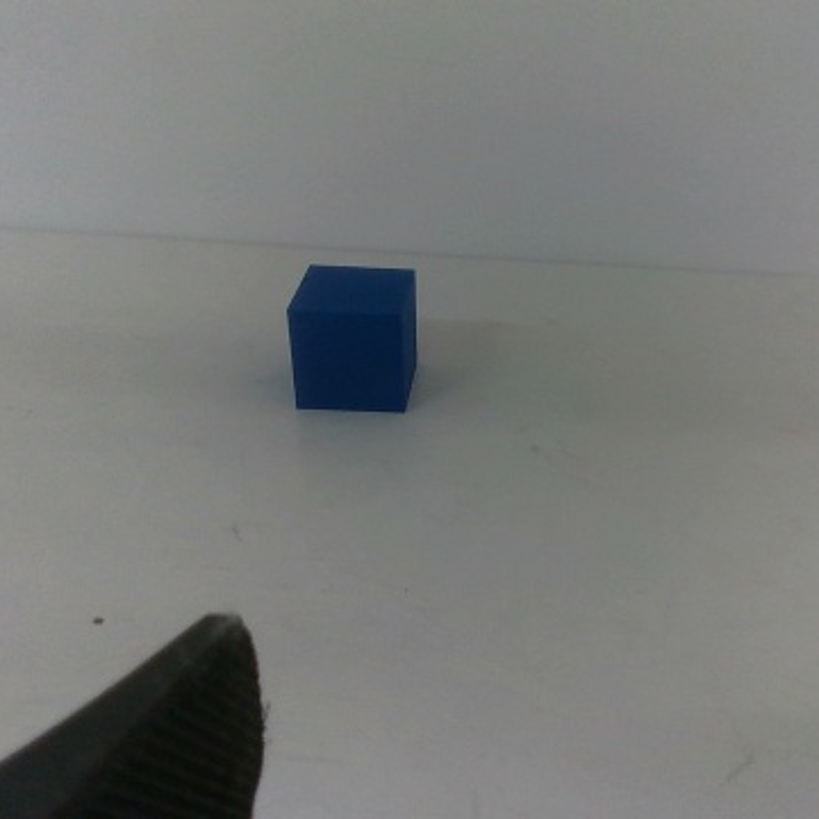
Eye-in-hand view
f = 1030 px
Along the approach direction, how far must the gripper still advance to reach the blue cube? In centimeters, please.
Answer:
It's 33.5 cm.
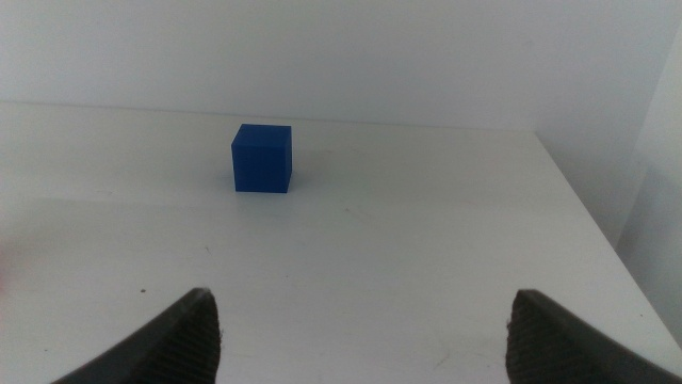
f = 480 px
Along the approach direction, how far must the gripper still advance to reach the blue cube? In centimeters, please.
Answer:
It's 33.4 cm.
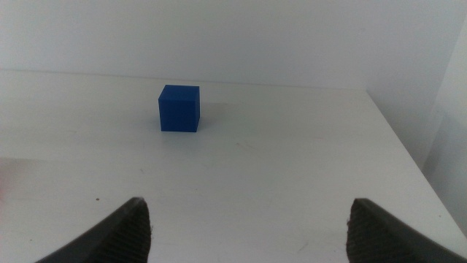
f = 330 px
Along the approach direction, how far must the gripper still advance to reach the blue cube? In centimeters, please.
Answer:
It's 33.7 cm.
